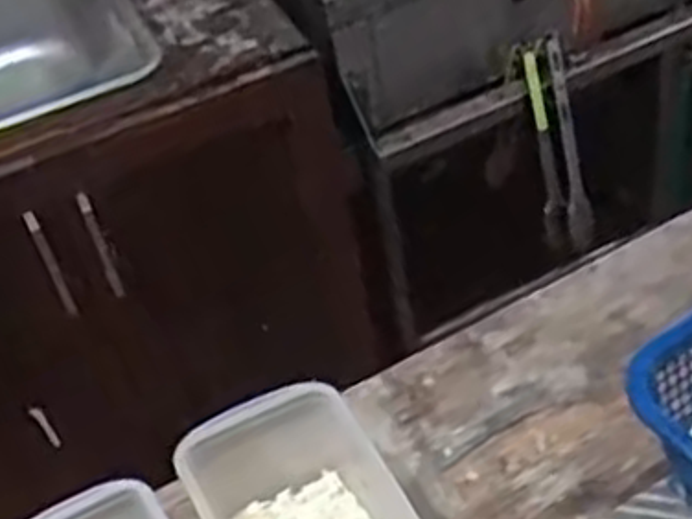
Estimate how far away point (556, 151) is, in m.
1.44
